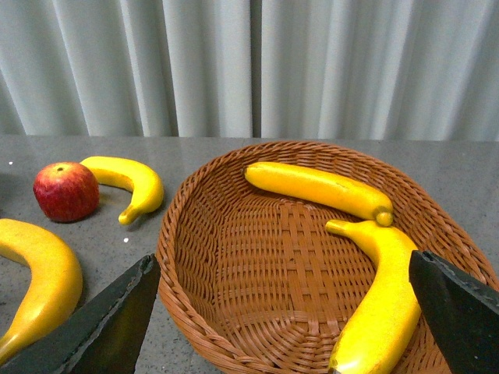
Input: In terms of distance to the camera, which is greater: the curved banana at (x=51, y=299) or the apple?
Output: the apple
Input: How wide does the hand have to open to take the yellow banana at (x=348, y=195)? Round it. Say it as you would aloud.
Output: four centimetres
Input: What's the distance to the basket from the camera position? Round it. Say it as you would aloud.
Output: twenty-eight centimetres
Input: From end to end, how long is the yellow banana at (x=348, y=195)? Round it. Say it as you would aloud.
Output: eighteen centimetres
